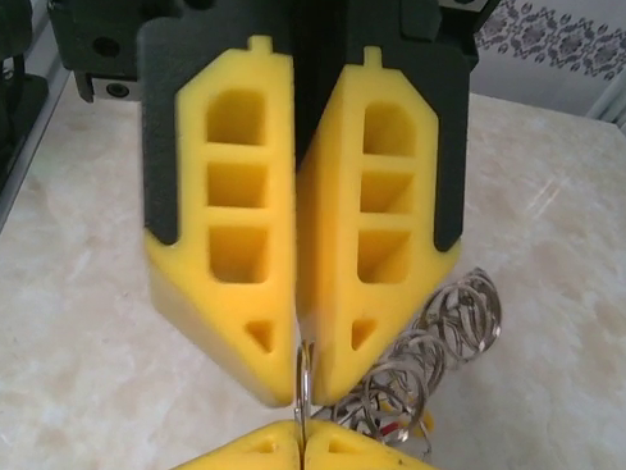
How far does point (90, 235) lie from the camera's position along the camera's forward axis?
1.176ft

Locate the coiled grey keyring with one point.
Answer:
(443, 329)

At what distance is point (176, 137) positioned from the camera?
84mm

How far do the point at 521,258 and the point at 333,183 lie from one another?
1.399 feet

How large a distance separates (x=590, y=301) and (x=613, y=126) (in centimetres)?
38.9

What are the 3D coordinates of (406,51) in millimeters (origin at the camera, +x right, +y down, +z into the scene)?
(18, -35, 98)

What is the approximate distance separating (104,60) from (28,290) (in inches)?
9.92

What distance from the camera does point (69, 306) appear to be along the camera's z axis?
1.038 ft

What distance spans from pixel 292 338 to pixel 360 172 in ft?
0.11

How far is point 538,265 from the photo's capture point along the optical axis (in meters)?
0.47

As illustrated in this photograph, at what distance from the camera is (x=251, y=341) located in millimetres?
86

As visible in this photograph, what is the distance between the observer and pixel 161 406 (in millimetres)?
291

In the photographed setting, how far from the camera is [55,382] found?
28.3 centimetres

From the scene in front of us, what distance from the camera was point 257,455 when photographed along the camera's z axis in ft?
0.25

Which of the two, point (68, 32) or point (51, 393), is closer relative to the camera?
point (68, 32)

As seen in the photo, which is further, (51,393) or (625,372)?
(625,372)

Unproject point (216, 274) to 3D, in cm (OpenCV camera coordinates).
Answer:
(-1.8, 0.8, 9.6)

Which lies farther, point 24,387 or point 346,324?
point 24,387
